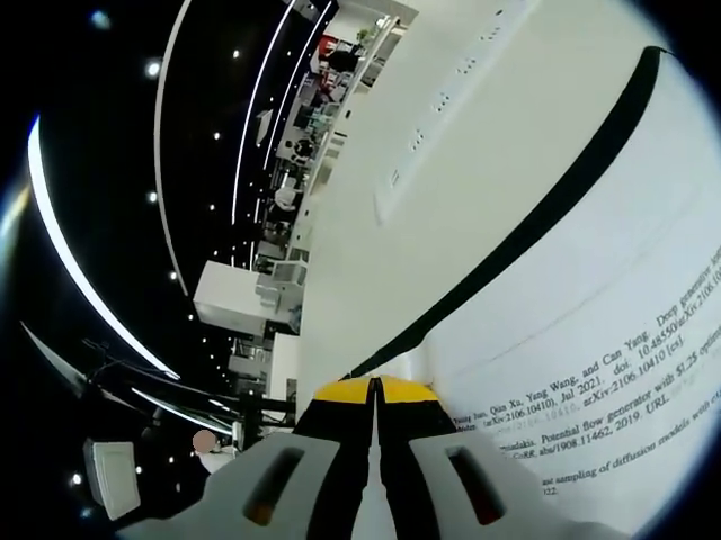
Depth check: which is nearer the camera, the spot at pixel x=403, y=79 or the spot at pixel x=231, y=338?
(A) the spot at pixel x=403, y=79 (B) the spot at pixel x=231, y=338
(A)
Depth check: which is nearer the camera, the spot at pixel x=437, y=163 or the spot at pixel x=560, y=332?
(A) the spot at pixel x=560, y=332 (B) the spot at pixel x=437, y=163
(A)
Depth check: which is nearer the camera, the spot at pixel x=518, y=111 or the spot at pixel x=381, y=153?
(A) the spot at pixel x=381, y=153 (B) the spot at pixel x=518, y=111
(B)
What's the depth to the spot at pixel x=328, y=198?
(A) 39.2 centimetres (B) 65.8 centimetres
(B)
